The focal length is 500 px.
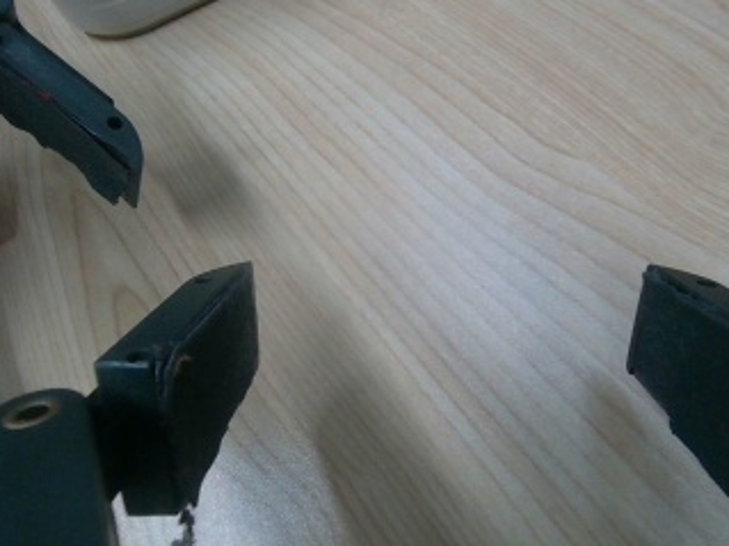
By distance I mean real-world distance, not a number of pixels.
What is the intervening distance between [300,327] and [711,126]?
0.438 ft

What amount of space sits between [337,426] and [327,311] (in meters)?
0.03

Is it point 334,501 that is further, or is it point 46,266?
point 46,266

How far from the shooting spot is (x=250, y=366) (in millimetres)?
93

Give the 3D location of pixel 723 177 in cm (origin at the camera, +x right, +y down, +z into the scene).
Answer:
(10.0, -2.7, 13.1)

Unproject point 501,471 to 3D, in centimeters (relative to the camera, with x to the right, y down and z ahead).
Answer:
(2.9, 4.2, 10.3)

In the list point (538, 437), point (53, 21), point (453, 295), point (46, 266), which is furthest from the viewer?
point (53, 21)

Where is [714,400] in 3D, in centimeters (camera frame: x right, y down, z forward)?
(5.2, 1.9, 7.0)

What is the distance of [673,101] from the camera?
0.15 meters

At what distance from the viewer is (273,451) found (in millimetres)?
115

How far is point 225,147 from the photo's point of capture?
17.3 cm

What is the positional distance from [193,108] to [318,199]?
0.07m

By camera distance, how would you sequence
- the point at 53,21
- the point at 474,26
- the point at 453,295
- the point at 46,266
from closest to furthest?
the point at 453,295, the point at 46,266, the point at 474,26, the point at 53,21

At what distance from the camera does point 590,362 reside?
0.11 metres

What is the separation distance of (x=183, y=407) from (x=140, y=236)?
104 mm

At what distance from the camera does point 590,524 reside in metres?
0.10

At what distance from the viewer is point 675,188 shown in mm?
132

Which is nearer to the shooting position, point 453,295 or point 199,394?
point 199,394

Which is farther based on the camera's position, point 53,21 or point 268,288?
point 53,21

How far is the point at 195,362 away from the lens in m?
0.07

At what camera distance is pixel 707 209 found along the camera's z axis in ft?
0.41

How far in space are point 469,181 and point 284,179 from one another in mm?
58

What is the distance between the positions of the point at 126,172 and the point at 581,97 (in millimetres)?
135
